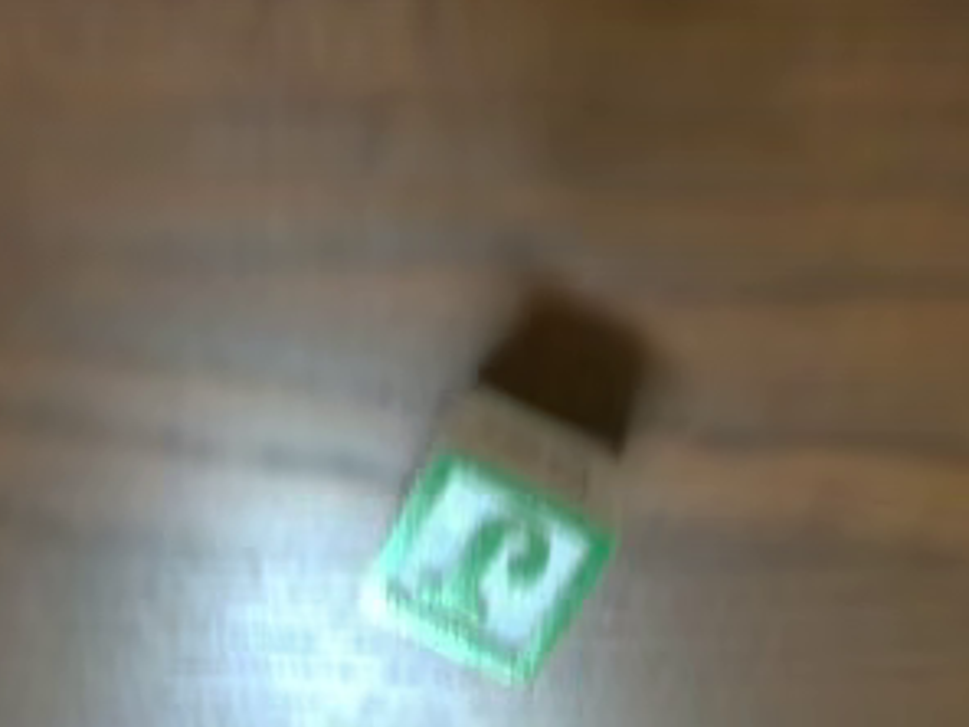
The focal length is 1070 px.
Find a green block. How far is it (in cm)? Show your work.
Pixel: (492, 558)
Edges: (397, 523), (576, 613)
Size in the image = √((576 - 397)² + (613 - 523)²) = 200 px
Physical size ≈ 2.9 cm
Distance from the camera = focal length · physical size / size in the image = 1070 · 2.9 / 200 = 15.5 cm
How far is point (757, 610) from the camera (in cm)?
19.0
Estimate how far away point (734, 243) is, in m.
0.17
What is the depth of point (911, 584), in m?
0.19
